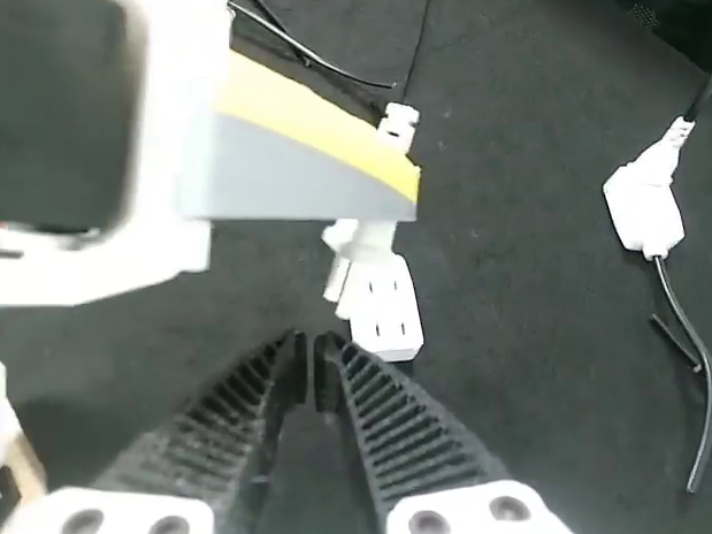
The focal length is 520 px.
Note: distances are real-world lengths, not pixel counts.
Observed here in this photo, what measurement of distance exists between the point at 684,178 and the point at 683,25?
0.285 metres

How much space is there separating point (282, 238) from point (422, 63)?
0.170 meters

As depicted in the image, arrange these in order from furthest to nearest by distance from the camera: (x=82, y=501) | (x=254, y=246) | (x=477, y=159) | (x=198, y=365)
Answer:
(x=477, y=159) → (x=254, y=246) → (x=198, y=365) → (x=82, y=501)

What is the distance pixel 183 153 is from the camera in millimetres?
77

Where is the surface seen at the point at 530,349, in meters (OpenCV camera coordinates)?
(0.086, 0.040, 0.259)

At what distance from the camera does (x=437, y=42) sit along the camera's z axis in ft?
1.206

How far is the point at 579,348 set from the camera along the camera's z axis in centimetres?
26.2

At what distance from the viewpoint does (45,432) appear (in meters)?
0.213

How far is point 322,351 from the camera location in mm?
124

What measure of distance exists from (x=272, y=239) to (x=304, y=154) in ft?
0.609

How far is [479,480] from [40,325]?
0.220 m

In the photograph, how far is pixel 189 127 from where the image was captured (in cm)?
7.6

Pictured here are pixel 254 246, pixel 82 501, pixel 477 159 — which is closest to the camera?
pixel 82 501

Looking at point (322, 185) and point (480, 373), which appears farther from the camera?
point (480, 373)

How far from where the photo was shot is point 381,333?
0.234m

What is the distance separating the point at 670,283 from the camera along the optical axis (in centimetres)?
28.2

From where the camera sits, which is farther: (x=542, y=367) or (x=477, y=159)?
(x=477, y=159)

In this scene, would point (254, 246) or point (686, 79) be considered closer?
point (254, 246)

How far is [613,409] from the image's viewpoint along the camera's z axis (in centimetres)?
24.9

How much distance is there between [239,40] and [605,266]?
0.265 m

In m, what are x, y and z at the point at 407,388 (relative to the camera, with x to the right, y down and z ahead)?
(0.010, 0.024, 0.106)

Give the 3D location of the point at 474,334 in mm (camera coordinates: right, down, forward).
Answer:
(58, 33, 259)

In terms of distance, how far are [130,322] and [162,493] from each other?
0.580 feet
